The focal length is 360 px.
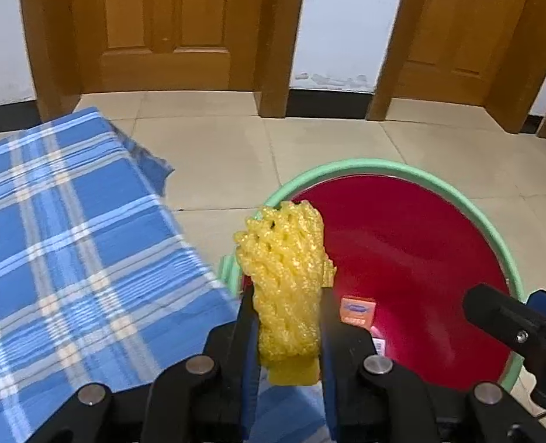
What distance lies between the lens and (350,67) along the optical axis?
1238 mm

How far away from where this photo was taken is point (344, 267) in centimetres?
41.1

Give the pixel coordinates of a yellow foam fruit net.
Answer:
(288,280)

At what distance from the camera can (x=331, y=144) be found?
1277mm

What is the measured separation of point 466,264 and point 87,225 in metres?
0.33

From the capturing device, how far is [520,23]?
4.235 ft

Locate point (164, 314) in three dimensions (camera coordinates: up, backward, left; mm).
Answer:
(-53, -195, 62)

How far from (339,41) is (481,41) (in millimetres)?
852

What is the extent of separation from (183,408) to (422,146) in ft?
4.83

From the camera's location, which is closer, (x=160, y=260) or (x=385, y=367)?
(x=385, y=367)

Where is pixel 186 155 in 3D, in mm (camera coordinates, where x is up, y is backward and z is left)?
(217, -1160, 290)

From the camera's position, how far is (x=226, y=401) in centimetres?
7.0

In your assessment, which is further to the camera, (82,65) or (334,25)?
(82,65)

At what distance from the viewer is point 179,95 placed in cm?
140.1

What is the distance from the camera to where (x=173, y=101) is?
136.1cm

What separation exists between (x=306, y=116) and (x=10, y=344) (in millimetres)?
1334

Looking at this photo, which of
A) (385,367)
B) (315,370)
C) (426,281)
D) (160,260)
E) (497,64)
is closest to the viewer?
(385,367)

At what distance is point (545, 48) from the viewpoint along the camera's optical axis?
1204mm
